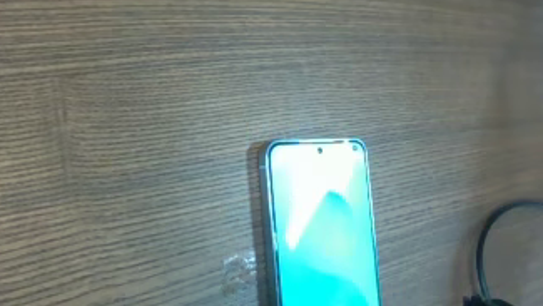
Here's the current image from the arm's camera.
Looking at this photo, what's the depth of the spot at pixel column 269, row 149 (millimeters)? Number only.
266
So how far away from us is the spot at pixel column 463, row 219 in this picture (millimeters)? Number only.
373
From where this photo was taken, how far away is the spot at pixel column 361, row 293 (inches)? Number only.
11.5
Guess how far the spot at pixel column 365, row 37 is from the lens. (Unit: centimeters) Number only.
32.9
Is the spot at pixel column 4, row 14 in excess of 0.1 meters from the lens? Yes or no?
Yes.
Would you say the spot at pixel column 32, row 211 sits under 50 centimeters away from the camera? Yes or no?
Yes.
